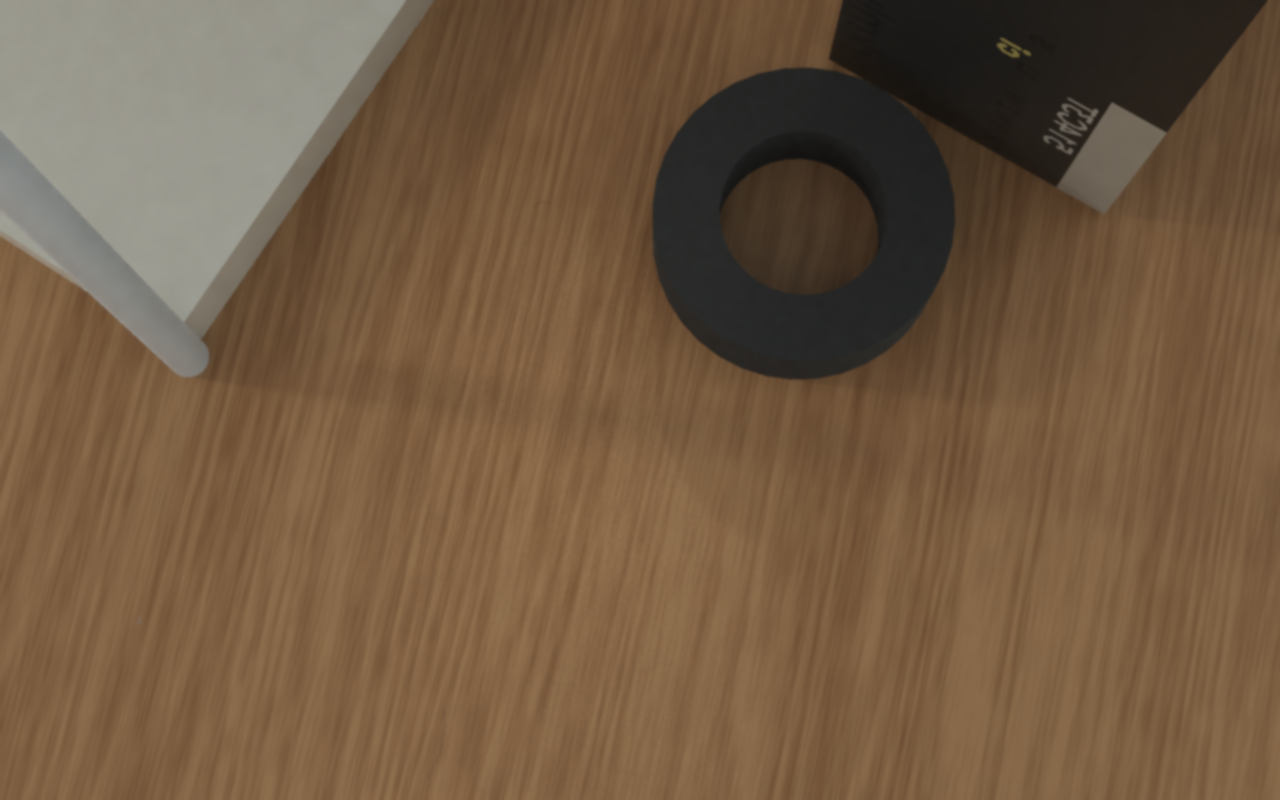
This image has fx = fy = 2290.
(1) Not the pixel distance, the real one: how far is the surface at (237, 142) from the surface at (1010, 482)? Round it.
Solution: about 6 in
(2) Give me the depth of the surface at (23, 466). Round it.
Solution: about 18 in
(3) Under 40 in from the camera, the surface at (1010, 482)? Write 1 for yes and 0 for no.
Solution: 1
(4) Check whether the distance from the camera to the surface at (237, 142) exceeds 40 in. Write 1 for yes and 0 for no.
Solution: 0
(5) Please tell me the depth of the surface at (243, 200) as seen from the camera. Round it.
Solution: about 17 in
(6) please estimate depth for the surface at (791, 760)
Round it.
Solution: about 17 in
(7) Let me know the depth of the surface at (323, 143). Round it.
Solution: about 18 in
(8) Find the distance between the surface at (672, 207) and the camera. Round it.
Solution: about 17 in
